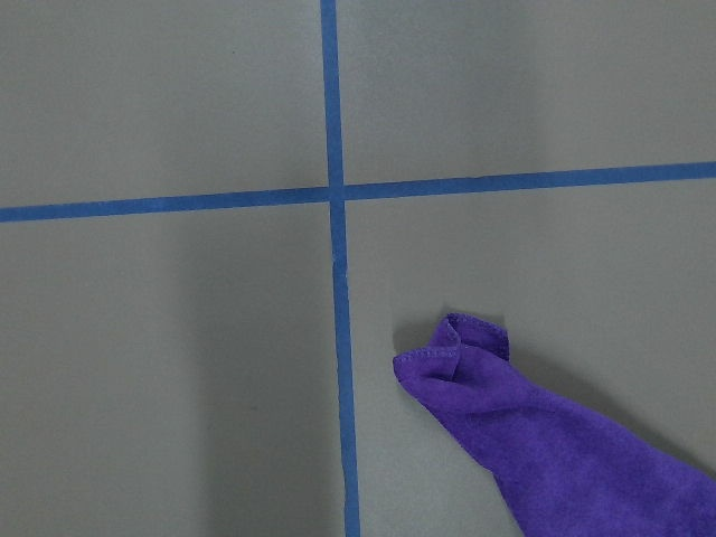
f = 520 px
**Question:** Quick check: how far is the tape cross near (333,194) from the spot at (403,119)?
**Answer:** 2.6 inches

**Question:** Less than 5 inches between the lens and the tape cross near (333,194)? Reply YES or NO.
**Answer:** NO

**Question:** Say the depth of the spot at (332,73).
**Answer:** 13.3 inches

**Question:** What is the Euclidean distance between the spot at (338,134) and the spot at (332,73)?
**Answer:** 1.6 inches

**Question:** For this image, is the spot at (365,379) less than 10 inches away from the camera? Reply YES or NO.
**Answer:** NO

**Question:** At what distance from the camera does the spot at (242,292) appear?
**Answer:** 13.5 inches

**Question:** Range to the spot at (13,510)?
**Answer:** 14.1 inches

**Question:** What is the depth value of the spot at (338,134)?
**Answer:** 13.3 inches

